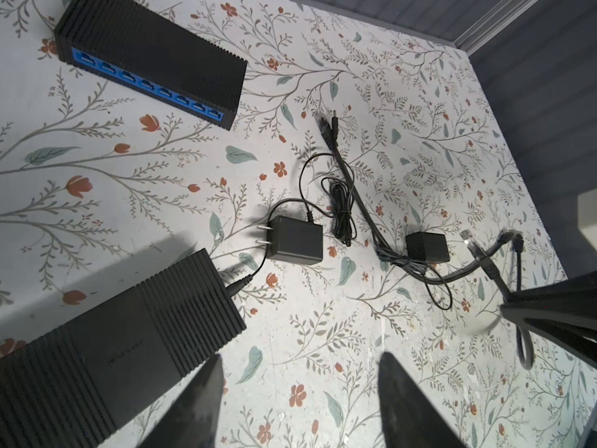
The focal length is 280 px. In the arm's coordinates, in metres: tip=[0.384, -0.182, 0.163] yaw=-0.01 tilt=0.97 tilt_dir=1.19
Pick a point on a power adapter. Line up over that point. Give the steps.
Power adapter: pixel (426, 245)
Spot straight below the gripper: (208, 354)
Error right in the picture ≈ 0.245 m
Error up in the picture ≈ 0.109 m
Picture right, in the arm's axes = (cos(yaw), sin(yaw)) = (cos(-0.01), sin(-0.01)) = (1.000, -0.010)
Picture up, in the arm's axes = (-sin(yaw), cos(yaw)) = (0.010, 1.000)
Move = error right × picture right + error up × picture up = 0.245 × (1.000, -0.010) + 0.109 × (0.010, 1.000) = (0.246, 0.107) m
Target = tip + move = (0.384, -0.182) + (0.246, 0.107) = (0.630, -0.075) m
Distance to move = √(0.246² + 0.107²) = 0.268 m
Lined up before the move (within 0.02 m)? 0.268 ≥ 0.02, so no
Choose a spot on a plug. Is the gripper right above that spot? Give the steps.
Plug: pixel (293, 236)
Spot straight below the gripper: (208, 354)
Error right in the picture ≈ 0.058 m
Error up in the picture ≈ 0.091 m
Picture right, in the arm's axes = (cos(yaw), sin(yaw)) = (cos(-0.01), sin(-0.01)) = (1.000, -0.010)
Picture up, in the arm's axes = (-sin(yaw), cos(yaw)) = (0.010, 1.000)
Move = error right × picture right + error up × picture up = 0.058 × (1.000, -0.010) + 0.091 × (0.010, 1.000) = (0.059, 0.090) m
Target = tip + move = (0.384, -0.182) + (0.059, 0.090) = (0.443, -0.092) m
Distance to move = √(0.059² + 0.090²) = 0.108 m
Lined up (within 0.02 m)? 0.108 ≥ 0.02, so no
